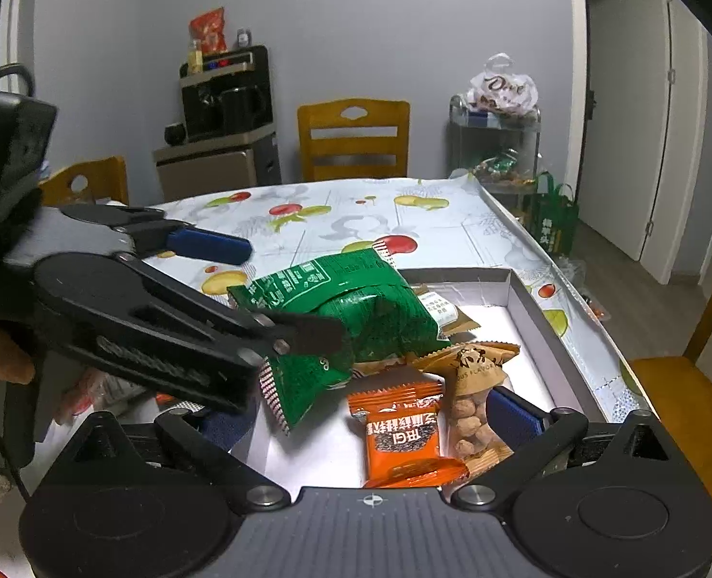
What's the camera's distance to the orange packet located at <403, 443>? Roughly is fine.
17 cm

How far off is the shallow box located at <533, 310> from whoever took this picture? Roughly is fine.
25 cm

depth of the surface at <364, 383>
Roughly is fine.
22 cm

What's the depth of the surface at <626, 102> in this frame? Roughly is fine.
164 cm

I need to know: is the surface at <97, 232> over 20 cm from the camera?
No

